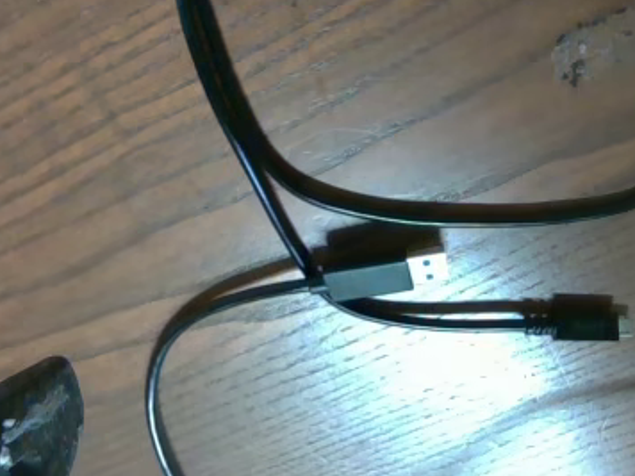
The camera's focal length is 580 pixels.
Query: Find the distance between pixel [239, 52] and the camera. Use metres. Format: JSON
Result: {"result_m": 0.174}
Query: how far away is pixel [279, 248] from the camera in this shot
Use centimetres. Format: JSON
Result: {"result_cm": 19.9}
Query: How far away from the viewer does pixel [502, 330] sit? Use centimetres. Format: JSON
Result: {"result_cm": 19.9}
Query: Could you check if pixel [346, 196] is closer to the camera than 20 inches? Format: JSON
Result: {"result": true}
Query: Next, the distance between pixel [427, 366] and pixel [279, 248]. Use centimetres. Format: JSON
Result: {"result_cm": 7.0}
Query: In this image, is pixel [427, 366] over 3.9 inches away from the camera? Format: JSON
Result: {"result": true}
